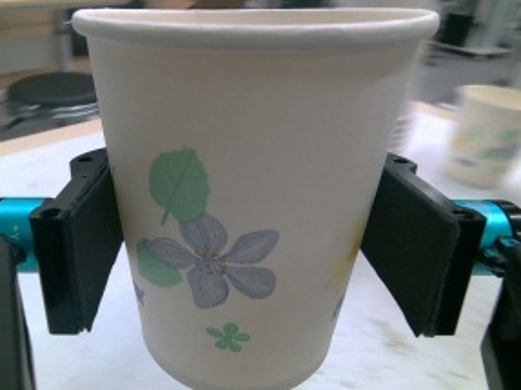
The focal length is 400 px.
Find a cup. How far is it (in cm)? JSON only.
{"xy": [503, 113], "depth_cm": 32.8}
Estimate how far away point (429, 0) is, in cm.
22.0
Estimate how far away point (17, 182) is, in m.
0.326
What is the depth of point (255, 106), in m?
0.061
